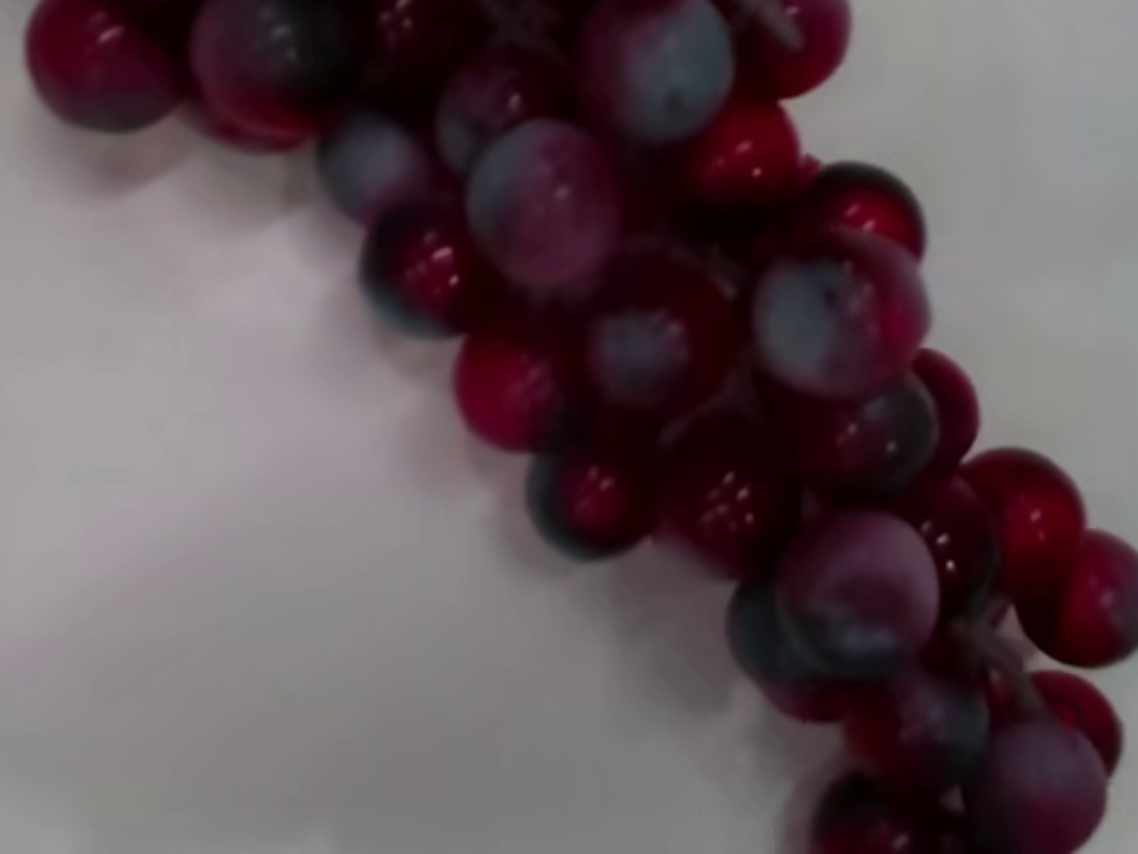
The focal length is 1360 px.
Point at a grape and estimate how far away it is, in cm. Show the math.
Position in the image: (653, 50)
Edges: (576, 62), (732, 62)
Apparent span = 732 - 576 = 156 px
True span ≈ 1.7 cm
Depth = focal length · true span / apparent span = 1360 · 1.7 / 156 = 14.8 cm
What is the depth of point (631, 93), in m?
0.146
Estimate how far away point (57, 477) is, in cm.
16.9
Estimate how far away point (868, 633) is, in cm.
14.9
